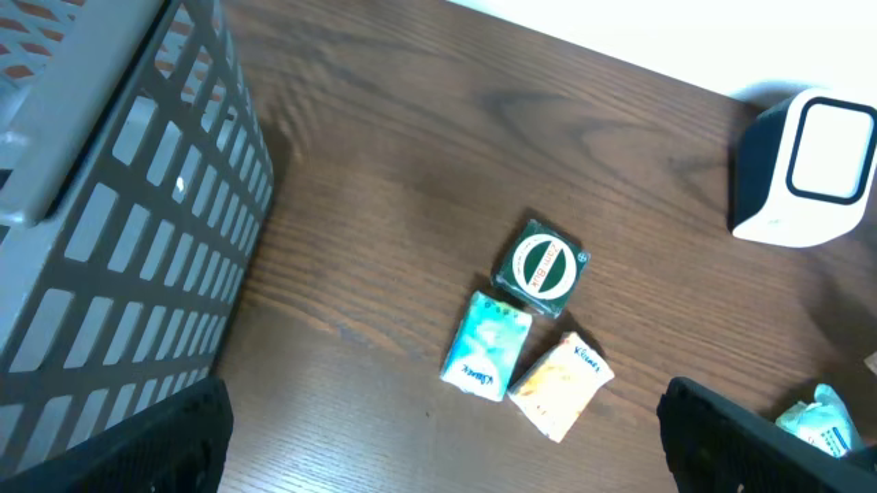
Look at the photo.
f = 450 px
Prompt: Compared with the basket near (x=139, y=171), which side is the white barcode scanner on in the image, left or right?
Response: Right

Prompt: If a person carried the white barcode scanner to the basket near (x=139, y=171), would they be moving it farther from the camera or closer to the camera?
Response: Closer

